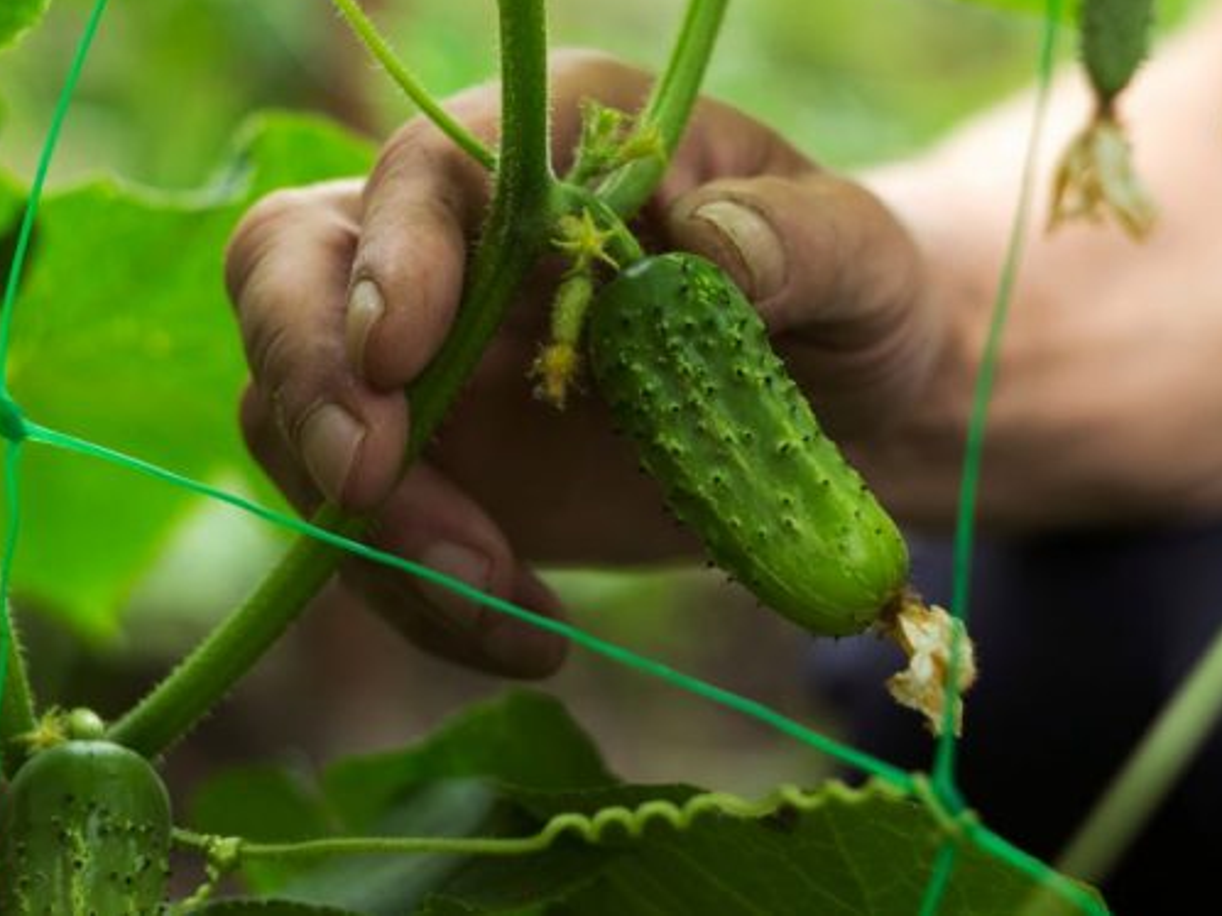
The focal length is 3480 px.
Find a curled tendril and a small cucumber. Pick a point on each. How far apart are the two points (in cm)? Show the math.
Curled tendril: at (704, 807), depth ≈ 55.5 cm
Small cucumber: at (740, 446), depth ≈ 55.5 cm
Offset in the image plane ≈ 5.8 cm
Depth offset = 55.5 - 55.5 = 0.0 cm
Straight-line distance = √(offset in the image plane² + depth offset²) = √(5.8² + 0.0²) = 5.8 cm
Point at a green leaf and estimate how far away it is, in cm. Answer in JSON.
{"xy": [140, 361], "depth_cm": 87.8}
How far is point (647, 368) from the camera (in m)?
0.56
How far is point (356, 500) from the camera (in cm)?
57.7
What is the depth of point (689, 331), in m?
0.56
